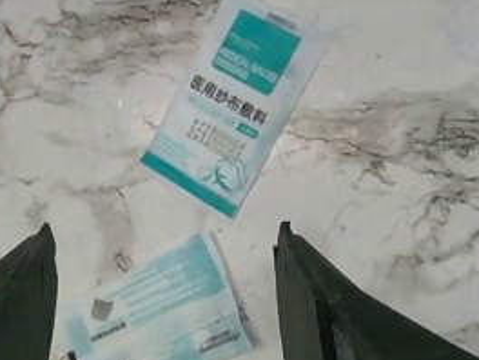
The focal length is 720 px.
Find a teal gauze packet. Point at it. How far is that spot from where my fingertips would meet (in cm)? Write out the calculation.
Where the fingertips would meet: at (164, 253), depth ≈ 14.9 cm
Teal gauze packet: at (254, 64), depth ≈ 34.8 cm
Ahead = object depth - fingertip depth = 34.8 - 14.9 = 19.9 cm
Right of the fingertips ≈ 3.6 cm
Down from the fingertips ≈ -6.5 cm
Distance = √(ahead² + right² + down²) = √(19.9² + 3.6² + (-6.5)²) = 21.2 cm
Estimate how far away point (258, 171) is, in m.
0.34
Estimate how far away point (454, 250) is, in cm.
30.5
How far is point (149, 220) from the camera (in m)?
0.37
